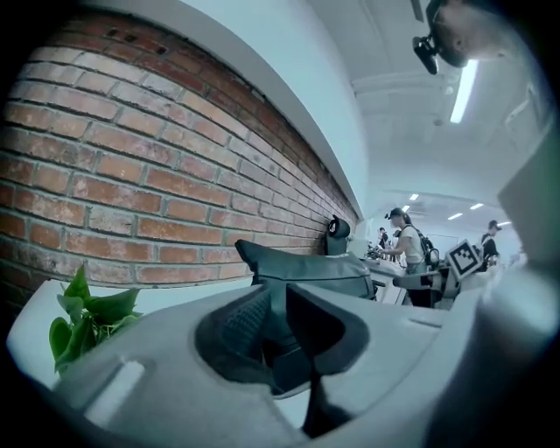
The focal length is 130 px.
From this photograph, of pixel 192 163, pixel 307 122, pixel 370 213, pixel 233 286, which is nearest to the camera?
pixel 192 163

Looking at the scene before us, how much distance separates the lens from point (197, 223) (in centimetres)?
32.3

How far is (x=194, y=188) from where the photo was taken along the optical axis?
12.01 inches

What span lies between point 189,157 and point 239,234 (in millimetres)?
275

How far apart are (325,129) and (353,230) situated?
6.519ft

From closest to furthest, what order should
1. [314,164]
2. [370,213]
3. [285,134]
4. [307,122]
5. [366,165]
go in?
[307,122] → [285,134] → [314,164] → [366,165] → [370,213]

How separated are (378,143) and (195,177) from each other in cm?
337.1

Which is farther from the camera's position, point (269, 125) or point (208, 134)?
point (269, 125)

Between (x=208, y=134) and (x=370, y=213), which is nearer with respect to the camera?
(x=208, y=134)

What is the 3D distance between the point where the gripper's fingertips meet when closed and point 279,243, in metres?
0.501

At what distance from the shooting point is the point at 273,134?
47.9 cm

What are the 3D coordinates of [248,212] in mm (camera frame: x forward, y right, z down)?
(449, -110, -32)

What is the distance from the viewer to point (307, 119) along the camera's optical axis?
45.0 cm

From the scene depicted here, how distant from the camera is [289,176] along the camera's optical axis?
1.950ft

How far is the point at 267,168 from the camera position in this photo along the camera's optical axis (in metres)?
0.486

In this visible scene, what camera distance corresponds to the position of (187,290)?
31.0 centimetres

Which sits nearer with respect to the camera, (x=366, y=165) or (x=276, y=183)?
(x=276, y=183)

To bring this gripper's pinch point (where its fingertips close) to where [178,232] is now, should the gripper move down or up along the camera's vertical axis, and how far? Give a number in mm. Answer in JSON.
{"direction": "up", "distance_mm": 26}

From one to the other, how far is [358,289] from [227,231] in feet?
1.230

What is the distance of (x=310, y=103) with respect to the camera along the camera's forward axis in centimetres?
40.9

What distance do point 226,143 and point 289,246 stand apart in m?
0.529

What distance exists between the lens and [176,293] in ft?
0.925

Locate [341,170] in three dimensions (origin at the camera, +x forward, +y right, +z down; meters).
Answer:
(0.793, 0.408, -0.339)

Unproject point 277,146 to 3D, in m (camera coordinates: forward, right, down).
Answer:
(0.510, -0.008, -0.314)

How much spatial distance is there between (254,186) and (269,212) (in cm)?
12.6

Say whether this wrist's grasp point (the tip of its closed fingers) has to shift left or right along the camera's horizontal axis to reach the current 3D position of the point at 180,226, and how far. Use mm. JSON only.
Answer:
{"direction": "left", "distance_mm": 259}

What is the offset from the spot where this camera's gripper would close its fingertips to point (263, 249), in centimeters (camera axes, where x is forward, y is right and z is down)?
(4.8, -2.7, -1.9)
